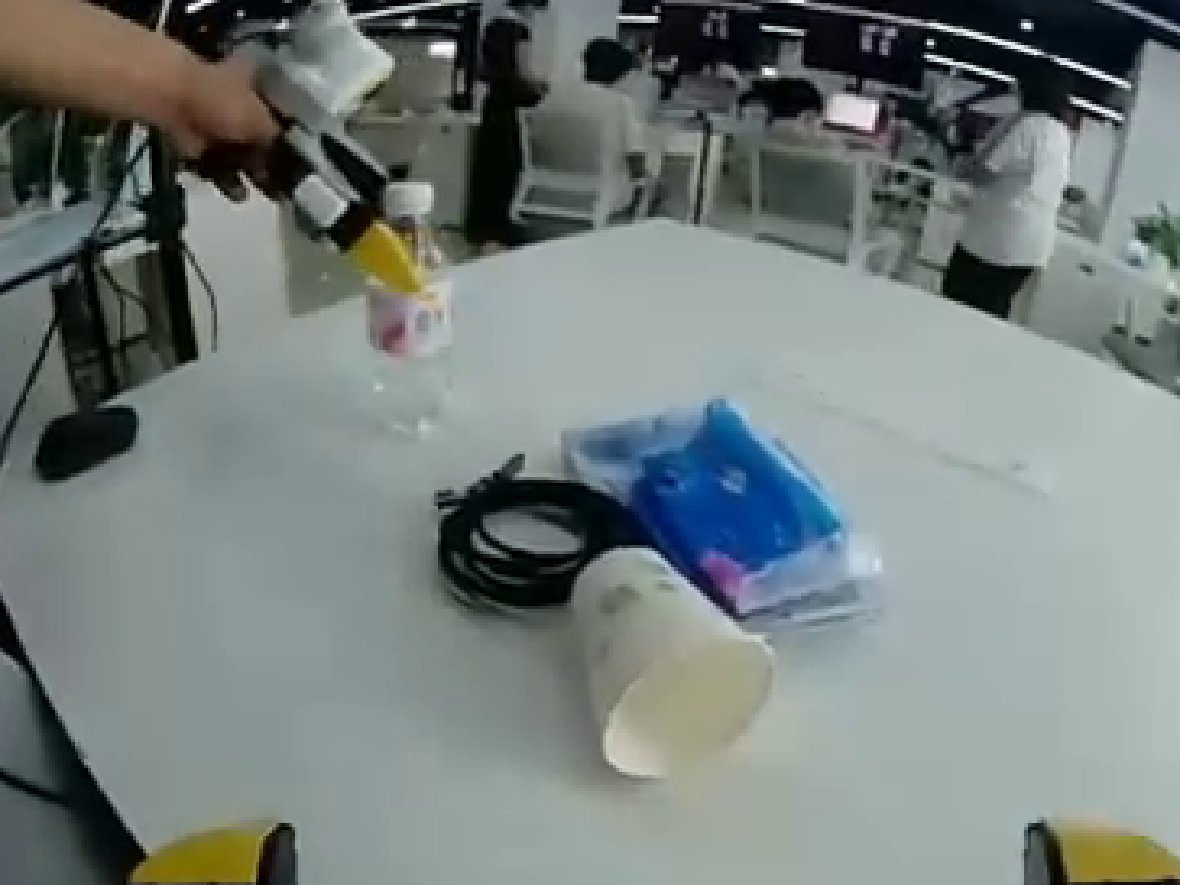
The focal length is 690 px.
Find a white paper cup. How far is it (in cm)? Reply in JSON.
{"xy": [682, 682], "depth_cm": 25.4}
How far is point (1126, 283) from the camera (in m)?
2.358
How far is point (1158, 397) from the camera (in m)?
0.812
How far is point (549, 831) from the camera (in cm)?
24.6
